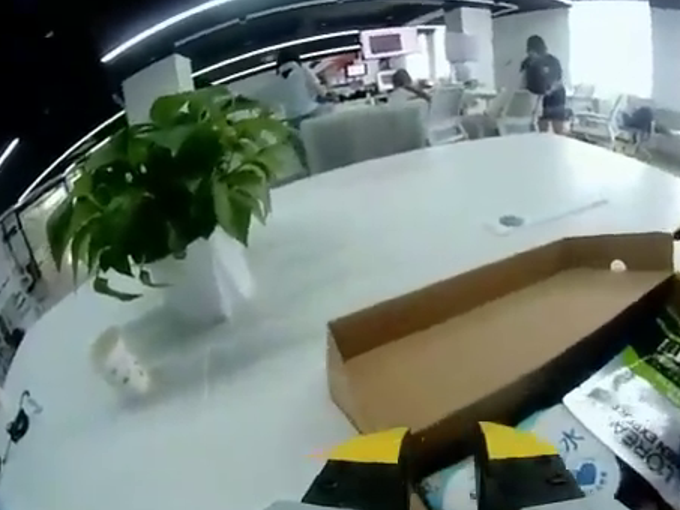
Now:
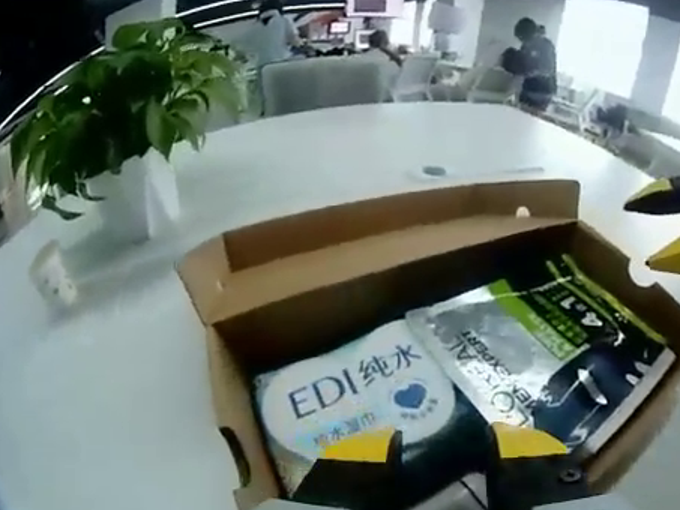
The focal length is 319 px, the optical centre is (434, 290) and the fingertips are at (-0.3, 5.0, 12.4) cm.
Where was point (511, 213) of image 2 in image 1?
[605, 267]
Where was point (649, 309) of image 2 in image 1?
out of view
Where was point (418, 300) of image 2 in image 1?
[568, 383]
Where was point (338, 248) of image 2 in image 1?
[446, 325]
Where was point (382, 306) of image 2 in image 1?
[536, 394]
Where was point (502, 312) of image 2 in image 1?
[636, 380]
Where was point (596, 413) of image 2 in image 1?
out of view
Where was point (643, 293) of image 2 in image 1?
out of view
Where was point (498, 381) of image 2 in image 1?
[649, 445]
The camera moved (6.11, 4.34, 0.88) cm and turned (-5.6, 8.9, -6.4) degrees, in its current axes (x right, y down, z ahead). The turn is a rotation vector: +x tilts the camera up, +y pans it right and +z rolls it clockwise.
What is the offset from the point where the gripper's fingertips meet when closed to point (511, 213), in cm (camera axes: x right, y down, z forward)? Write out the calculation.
Same point in image 1: (605, 267)
Lens distortion: too large to triangulate
Depth by eye ~ 33.6 cm
Right of the camera ~ 8.4 cm
Down from the camera ~ -8.4 cm
From the fingertips = (right, down, depth) - fingertips = (8.4, -8.4, 33.6) - (-0.3, 5.0, 12.4) = (8.7, -13.4, 21.2) cm
Between the fingers? no
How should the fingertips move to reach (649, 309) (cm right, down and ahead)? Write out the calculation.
Same point in image 1: out of view, so can't triangulate
Depth by eye ~ 21.2 cm
Right of the camera ~ 17.1 cm
Down from the camera ~ 1.5 cm
From the fingertips = (right, down, depth) - fingertips = (17.1, 1.5, 21.2) - (-0.3, 5.0, 12.4) = (17.4, -3.5, 8.8) cm
Between the fingers? no
